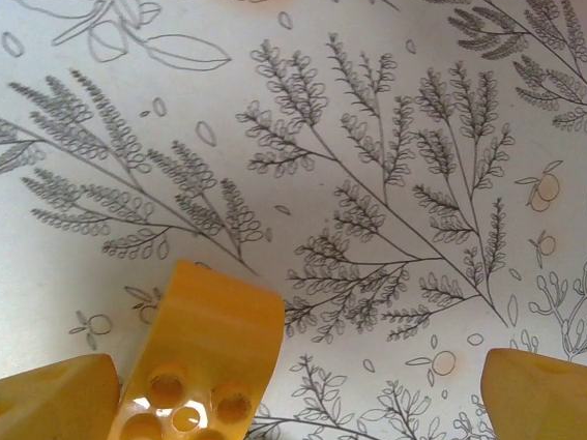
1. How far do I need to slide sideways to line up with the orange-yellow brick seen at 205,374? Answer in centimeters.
2 cm to the left.
